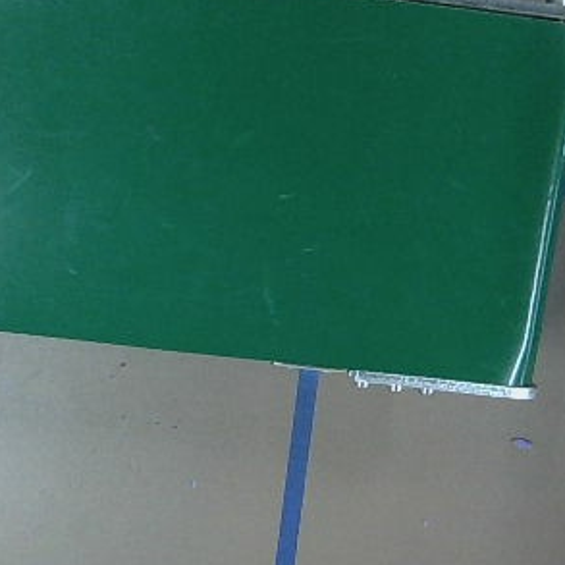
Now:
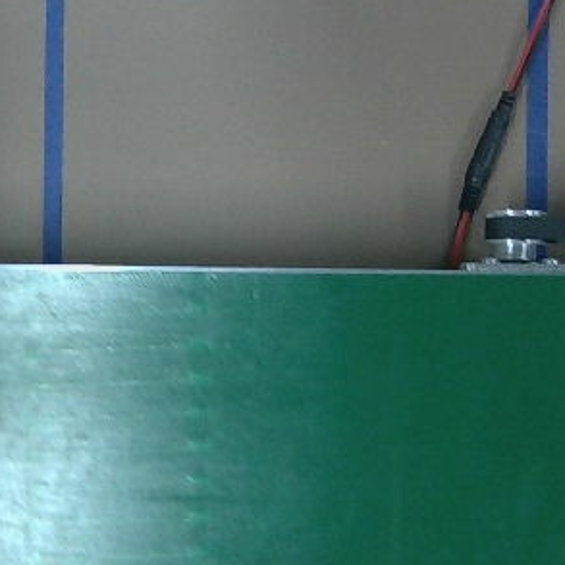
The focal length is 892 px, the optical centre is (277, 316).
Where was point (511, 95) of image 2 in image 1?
out of view
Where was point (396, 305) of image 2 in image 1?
[200, 8]
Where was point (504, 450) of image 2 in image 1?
[295, 173]
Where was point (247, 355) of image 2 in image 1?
[35, 47]
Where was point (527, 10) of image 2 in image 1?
out of view
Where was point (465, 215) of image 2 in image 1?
out of view
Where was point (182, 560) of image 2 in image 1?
out of view
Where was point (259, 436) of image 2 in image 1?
[43, 137]
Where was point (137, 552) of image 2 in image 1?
out of view
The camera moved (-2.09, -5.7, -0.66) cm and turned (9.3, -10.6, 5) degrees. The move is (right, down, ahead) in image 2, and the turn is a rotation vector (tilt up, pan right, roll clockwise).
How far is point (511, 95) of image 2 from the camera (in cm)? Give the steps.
Match in image 1: out of view, so can't triangulate
Depth by eye ≈ 41.7 cm
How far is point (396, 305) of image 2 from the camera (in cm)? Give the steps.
Match in image 1: (200, 8)
Lens distortion: small
Without the rotation = (200, 8) rotated by (-9.3, 10.6, -5) degrees = (346, 164)
Parallax in y = 164 - 305 = -141 px
Pixels from centre = 164 - 316 = -152 px
Depth = (focal length * move down - pixels from centre * move ahead) / parallax = (892 * (-5.7) - (-152) * (-0.66)) / (-141) = (-5084.4 - 100.32) / (-141) = -5184.72 / (-141) = 36.8 cm
